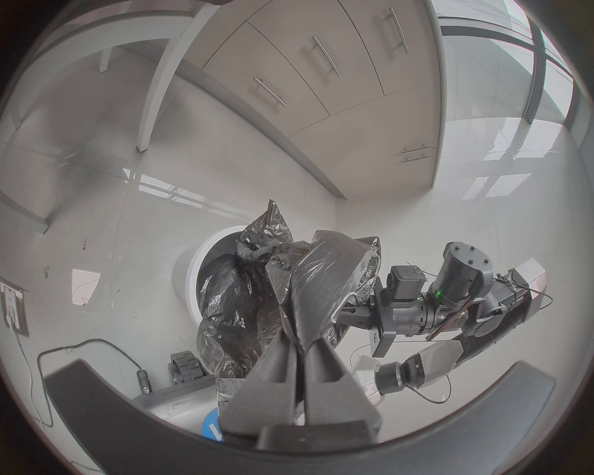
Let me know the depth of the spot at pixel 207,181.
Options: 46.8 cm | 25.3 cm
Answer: 46.8 cm
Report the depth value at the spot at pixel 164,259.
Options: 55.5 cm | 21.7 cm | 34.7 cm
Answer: 34.7 cm
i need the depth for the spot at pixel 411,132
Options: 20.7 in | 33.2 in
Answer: 20.7 in
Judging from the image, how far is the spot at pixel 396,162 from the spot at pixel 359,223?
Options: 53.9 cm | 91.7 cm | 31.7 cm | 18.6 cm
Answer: 53.9 cm
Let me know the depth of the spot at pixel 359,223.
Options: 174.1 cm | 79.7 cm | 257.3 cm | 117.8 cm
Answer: 117.8 cm
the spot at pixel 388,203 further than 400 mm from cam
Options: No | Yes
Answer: Yes
